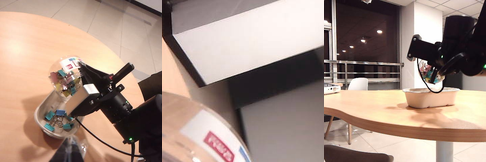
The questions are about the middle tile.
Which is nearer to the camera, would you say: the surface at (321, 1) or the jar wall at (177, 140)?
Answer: jar wall at (177, 140)
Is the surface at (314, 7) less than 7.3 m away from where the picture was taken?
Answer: yep
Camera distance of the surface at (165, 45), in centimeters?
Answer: 60.7
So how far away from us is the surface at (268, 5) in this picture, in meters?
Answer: 2.893
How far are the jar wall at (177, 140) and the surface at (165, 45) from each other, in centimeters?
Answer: 54.6
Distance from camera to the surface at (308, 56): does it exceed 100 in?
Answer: yep
